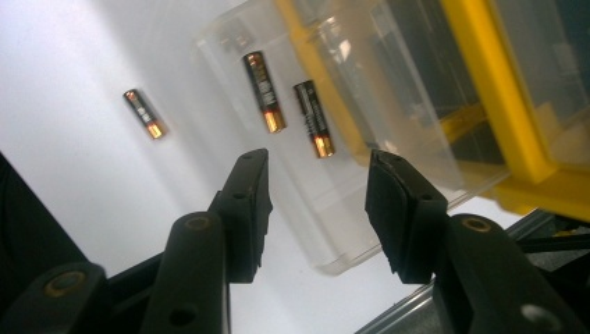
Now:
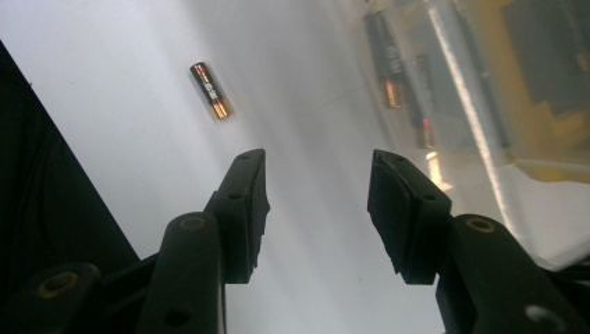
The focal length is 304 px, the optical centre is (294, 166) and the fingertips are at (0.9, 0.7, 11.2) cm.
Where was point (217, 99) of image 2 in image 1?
[151, 121]
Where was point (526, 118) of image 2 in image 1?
[398, 129]
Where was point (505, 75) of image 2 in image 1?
[375, 95]
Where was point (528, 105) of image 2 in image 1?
[398, 117]
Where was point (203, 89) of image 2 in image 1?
[137, 113]
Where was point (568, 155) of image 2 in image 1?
[431, 162]
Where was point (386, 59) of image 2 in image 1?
[260, 93]
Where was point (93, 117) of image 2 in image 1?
[39, 145]
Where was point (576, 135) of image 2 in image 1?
[443, 140]
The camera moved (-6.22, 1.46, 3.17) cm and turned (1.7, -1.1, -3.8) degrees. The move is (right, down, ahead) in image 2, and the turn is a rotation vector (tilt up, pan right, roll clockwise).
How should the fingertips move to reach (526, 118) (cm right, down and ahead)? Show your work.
Match in image 1: (398, 129)
Lens distortion: small
Without the rotation = (398, 129) rotated by (-1.7, 1.1, 3.8) degrees = (406, 145)
Shift in x = 406 - 526 = -120 px
Pixels from centre = 406 - 294 = 112 px
Depth = (focal length * move right - pixels from centre * move ahead) / shift = (304 * (-6.22) - 112 * 3.17) / (-120) = (-1890.88 - 355.04) / (-120) = -2245.92 / (-120) = 18.7 cm
Right of the camera ~ 14.5 cm
Down from the camera ~ -3.0 cm
Offset = (right, down, depth) - fingertips = (14.5, -3.0, 18.7) - (0.9, 0.7, 11.2) = (13.6, -3.7, 7.5) cm
Would closing now pinch that exact spot? no
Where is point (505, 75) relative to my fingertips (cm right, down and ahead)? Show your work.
Match in image 1: (375, 95)
Lens distortion: small
Without the rotation = (375, 95) rotated by (-1.7, 1.1, 3.8) degrees = (385, 110)
Shift in x = 385 - 505 = -120 px
Pixels from centre = 385 - 294 = 91 px
Depth = (focal length * move right - pixels from centre * move ahead) / shift = (304 * (-6.22) - 91 * 3.17) / (-120) = (-1890.88 - 288.47) / (-120) = -2179.35 / (-120) = 18.2 cm
Right of the camera ~ 12.8 cm
Down from the camera ~ -5.5 cm
Offset = (right, down, depth) - fingertips = (12.8, -5.5, 18.2) - (0.9, 0.7, 11.2) = (11.9, -6.2, 7.0) cm
Would closing now pinch that exact spot? no
